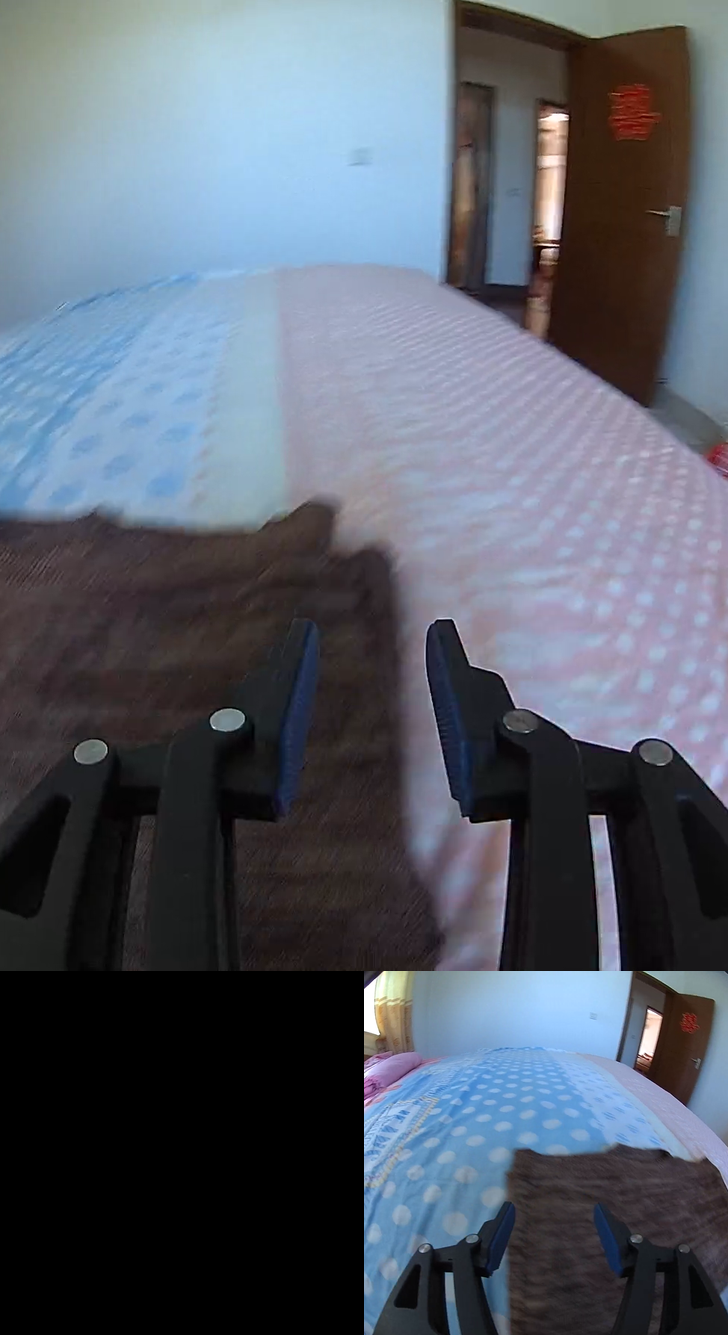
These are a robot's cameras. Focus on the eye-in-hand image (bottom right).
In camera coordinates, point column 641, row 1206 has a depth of 7 in.
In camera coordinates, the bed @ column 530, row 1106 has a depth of 14 in.
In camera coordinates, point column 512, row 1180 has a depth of 8 in.
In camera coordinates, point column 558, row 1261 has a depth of 5 in.
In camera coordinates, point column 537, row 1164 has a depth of 9 in.
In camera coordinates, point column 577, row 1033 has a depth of 67 in.
